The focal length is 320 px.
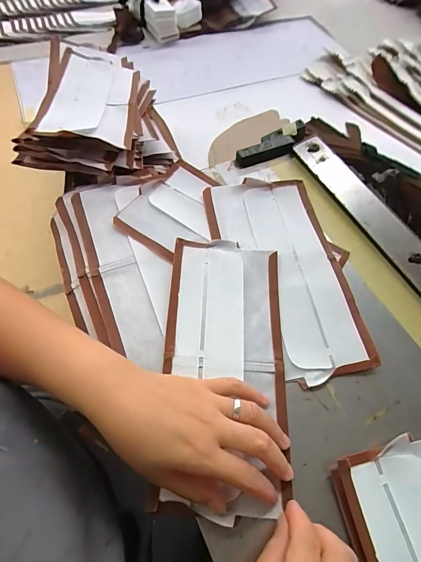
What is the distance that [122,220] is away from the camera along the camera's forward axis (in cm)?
34.7

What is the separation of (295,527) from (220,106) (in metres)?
0.721

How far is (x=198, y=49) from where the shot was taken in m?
0.782

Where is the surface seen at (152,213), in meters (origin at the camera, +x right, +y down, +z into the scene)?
(-0.065, -0.076, 0.356)

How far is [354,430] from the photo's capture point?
0.259m

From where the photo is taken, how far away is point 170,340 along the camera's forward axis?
281 millimetres

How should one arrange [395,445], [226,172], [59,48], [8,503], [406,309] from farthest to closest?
[59,48] → [226,172] → [406,309] → [395,445] → [8,503]

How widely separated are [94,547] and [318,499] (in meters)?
0.156

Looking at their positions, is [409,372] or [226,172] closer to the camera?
[409,372]

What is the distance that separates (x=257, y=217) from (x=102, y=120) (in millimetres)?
220

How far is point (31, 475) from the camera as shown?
0.609 ft

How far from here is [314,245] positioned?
338 millimetres

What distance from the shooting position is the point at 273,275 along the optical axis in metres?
0.321

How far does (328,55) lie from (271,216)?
2.126 feet

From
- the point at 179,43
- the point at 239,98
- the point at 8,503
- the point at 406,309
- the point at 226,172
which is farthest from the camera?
the point at 179,43

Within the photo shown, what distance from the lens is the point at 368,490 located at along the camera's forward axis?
0.759 ft

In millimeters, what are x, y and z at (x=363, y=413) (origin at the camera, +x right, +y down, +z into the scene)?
(128, 111, 266)

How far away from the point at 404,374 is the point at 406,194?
329mm

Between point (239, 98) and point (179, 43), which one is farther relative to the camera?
point (179, 43)

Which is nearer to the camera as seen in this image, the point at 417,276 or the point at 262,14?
the point at 417,276

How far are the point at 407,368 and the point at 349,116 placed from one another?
1.868 ft

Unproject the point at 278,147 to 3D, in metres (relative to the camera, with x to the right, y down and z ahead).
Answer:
(0.087, -0.171, 0.406)

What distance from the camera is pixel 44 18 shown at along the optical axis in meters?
0.855
